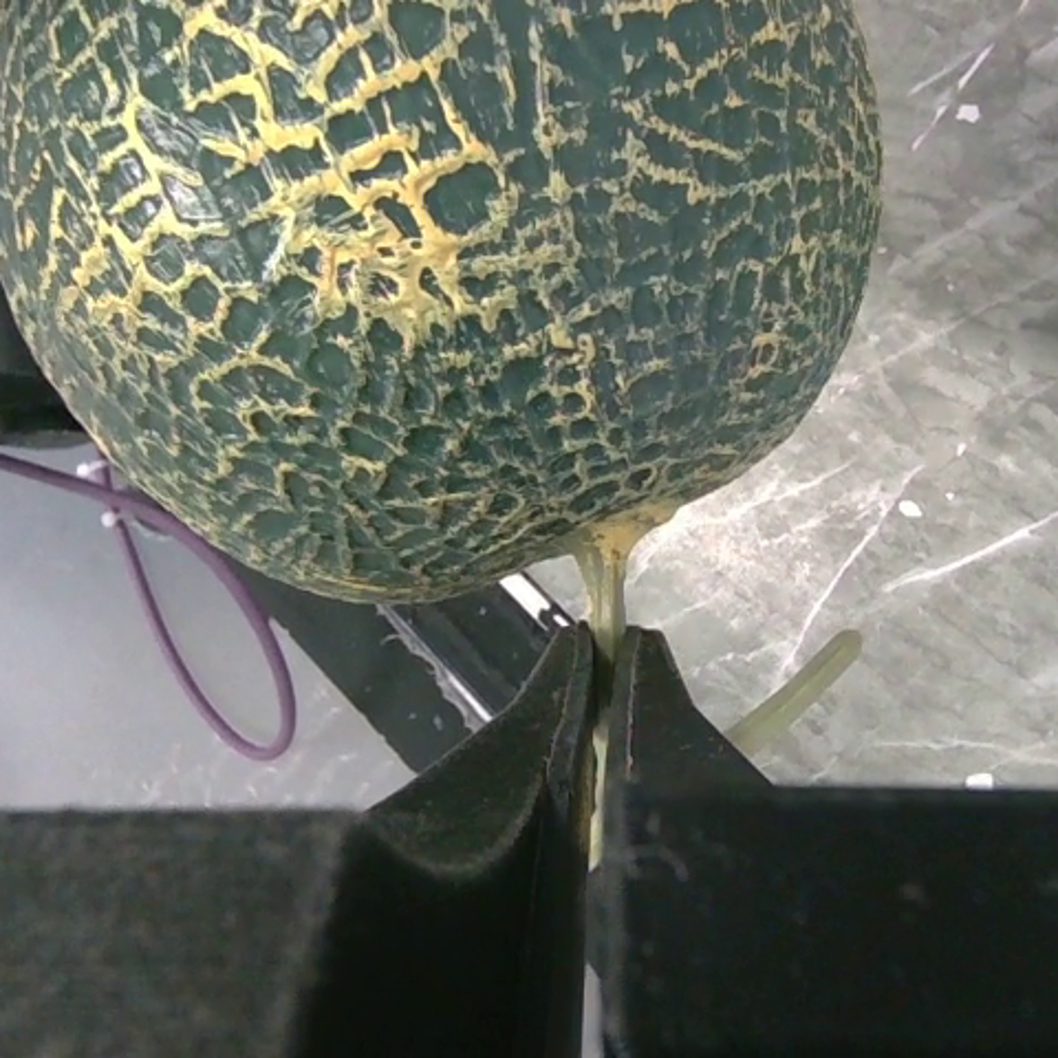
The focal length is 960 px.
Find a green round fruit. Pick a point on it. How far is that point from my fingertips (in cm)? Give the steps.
Where the fingertips would meet: pixel (617, 645), depth ≈ 14.9 cm
Green round fruit: pixel (433, 247), depth ≈ 8.9 cm
Forward = object depth - fingertip depth = 8.9 - 14.9 = -6.0 cm
Right of the fingertips ≈ -1.5 cm
Down from the fingertips ≈ -4.4 cm
Total distance = √(forward² + right² + down²) = √((-6.0)² + (-1.5)² + (-4.4)²) = 7.6 cm
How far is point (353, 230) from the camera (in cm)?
8.7
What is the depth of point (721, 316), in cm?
10.4
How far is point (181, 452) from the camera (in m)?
0.10
